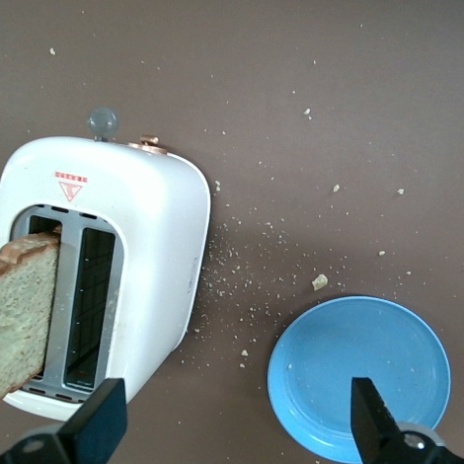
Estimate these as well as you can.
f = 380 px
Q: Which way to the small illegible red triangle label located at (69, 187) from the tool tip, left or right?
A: left
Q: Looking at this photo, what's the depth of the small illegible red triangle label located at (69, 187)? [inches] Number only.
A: 10.5
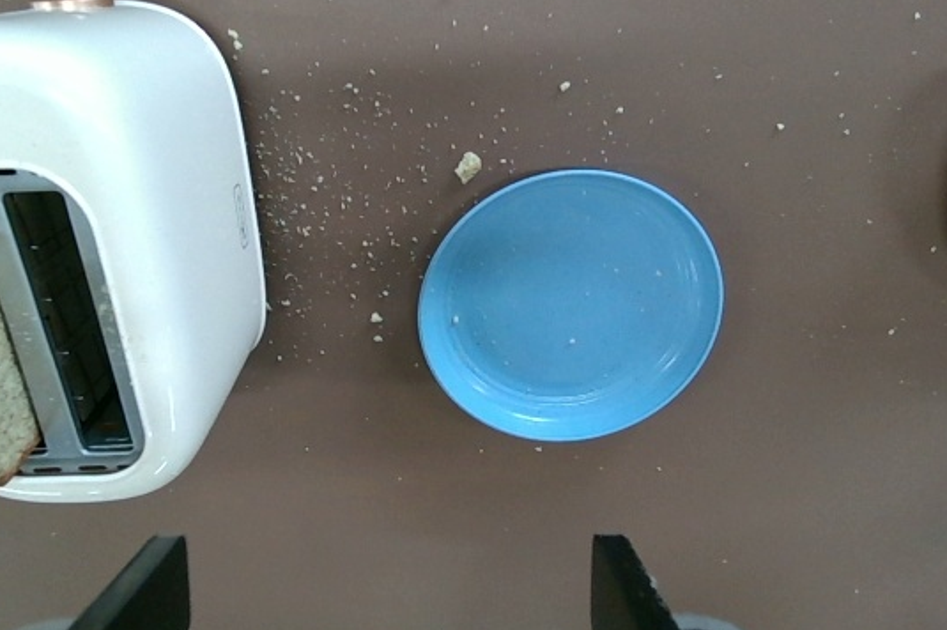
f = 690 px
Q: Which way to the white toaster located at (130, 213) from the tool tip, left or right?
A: left
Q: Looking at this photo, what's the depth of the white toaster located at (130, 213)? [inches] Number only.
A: 10.8
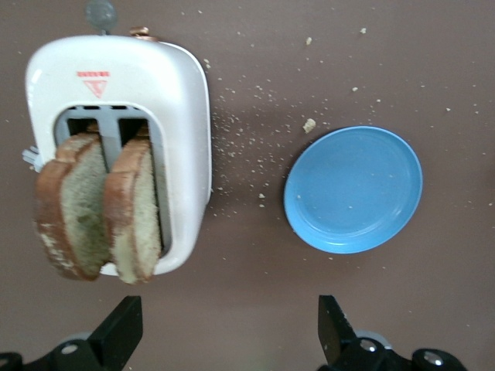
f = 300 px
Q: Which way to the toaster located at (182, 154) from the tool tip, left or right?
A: left
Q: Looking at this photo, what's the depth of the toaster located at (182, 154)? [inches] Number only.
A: 10.1
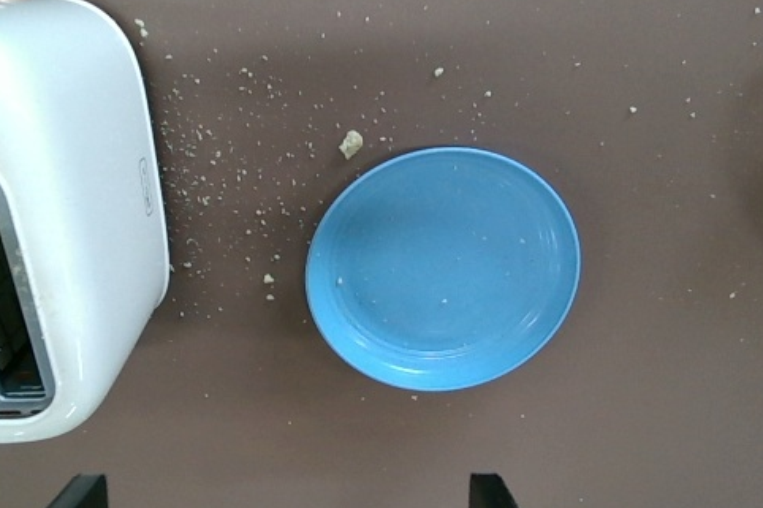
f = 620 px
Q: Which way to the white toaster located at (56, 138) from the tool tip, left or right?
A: left
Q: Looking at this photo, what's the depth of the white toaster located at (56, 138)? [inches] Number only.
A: 10.9
